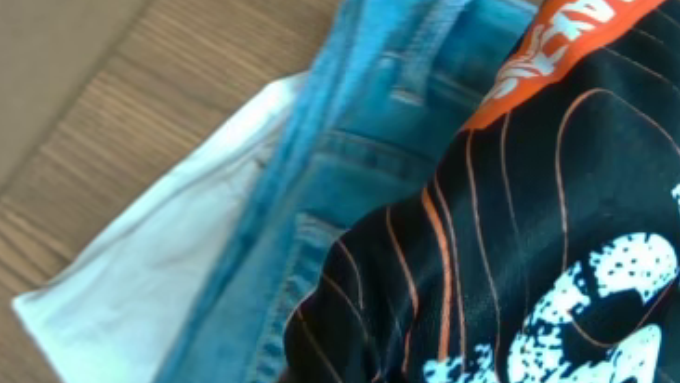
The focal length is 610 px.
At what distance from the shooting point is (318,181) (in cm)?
24.7

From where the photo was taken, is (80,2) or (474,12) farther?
(80,2)

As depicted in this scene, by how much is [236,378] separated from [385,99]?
126 millimetres

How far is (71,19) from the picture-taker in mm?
336

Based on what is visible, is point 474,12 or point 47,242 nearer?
point 474,12

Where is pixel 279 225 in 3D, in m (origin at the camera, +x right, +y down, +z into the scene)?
(-0.025, 0.014, 0.252)

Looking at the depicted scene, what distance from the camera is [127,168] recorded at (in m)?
0.356

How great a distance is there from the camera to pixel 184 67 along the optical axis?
36.9cm

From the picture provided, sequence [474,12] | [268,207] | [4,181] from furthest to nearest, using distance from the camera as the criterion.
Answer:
[4,181] > [268,207] > [474,12]

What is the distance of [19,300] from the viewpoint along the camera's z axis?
33.4 cm

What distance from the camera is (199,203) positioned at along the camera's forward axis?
0.344m

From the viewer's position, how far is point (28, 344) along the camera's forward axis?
33.4 cm

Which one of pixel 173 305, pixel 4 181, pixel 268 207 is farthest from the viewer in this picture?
pixel 4 181

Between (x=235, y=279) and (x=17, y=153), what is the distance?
0.184 metres

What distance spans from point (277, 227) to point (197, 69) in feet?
0.520

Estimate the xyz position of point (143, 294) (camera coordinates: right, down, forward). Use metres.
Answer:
(-0.107, 0.056, 0.332)

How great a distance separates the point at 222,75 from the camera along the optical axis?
366mm

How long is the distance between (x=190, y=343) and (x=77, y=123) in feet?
0.585

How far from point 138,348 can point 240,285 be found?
106 millimetres

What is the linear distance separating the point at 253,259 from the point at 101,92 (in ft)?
0.597

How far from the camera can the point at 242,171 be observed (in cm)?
34.8

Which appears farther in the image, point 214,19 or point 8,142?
point 214,19

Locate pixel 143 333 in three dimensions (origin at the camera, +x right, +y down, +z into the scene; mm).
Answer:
(-105, 76, 325)
